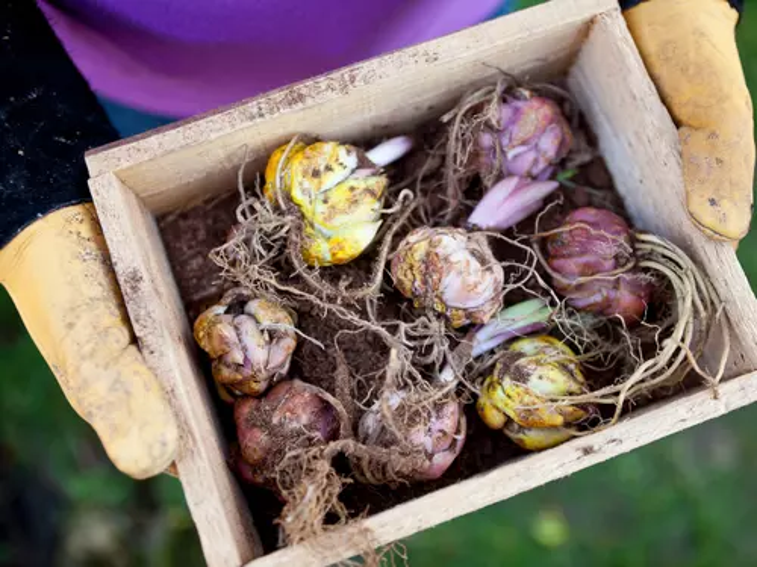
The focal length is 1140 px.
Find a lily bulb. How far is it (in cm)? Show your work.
Pixel: (333, 194)
Edge pixels: (324, 265), (341, 144)
Size in the image = sqrt((341 - 324)^2 + (265 - 144)^2) = 122 px
Physical size ≈ 7.7 cm
Distance = focal length * physical size / size in the image = 1140 * 7.7 / 122 = 72.0 cm
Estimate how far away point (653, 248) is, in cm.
72.4
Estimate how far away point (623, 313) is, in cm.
73.6
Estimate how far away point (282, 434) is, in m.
0.693
